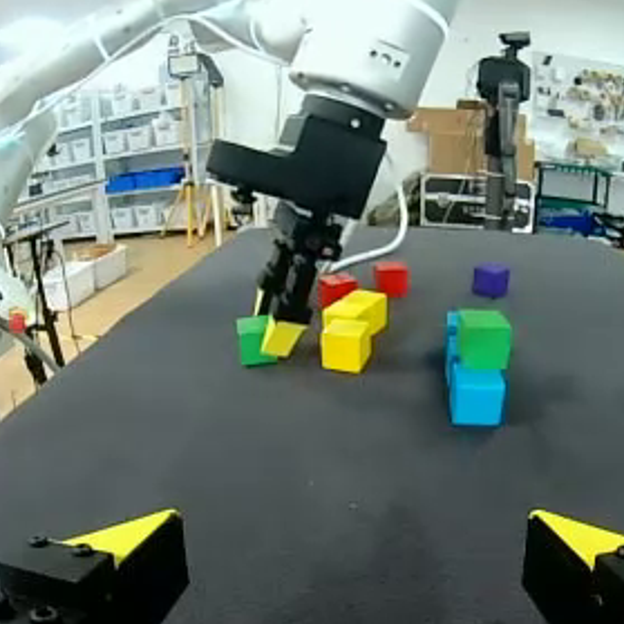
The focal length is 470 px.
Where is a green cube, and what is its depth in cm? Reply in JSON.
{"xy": [484, 334], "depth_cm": 28.9}
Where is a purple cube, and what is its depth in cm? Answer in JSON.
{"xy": [488, 278], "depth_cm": 50.6}
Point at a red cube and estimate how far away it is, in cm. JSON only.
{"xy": [390, 273], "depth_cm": 50.3}
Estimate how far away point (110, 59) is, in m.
0.585
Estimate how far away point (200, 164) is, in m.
4.114
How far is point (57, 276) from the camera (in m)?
2.561
